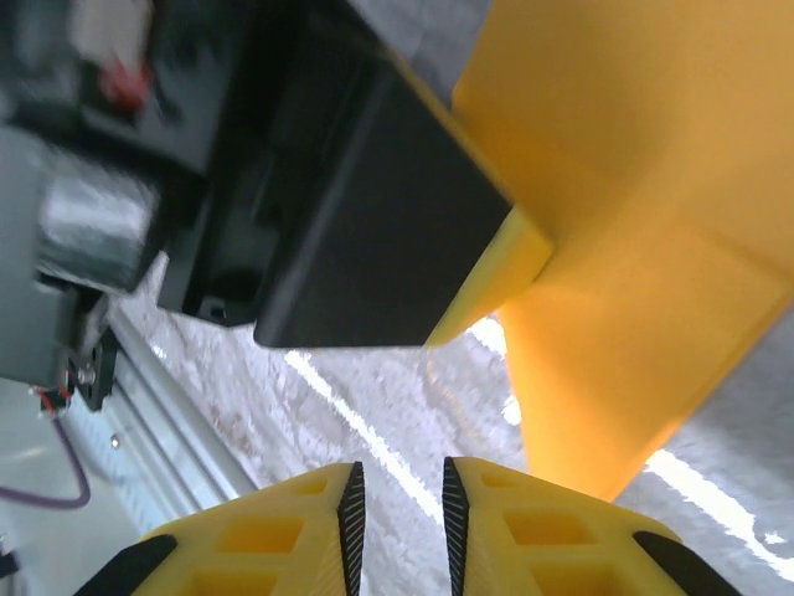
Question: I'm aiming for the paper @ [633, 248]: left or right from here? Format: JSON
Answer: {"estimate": "right"}

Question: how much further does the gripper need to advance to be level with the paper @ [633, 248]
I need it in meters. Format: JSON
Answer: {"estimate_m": 0.037}

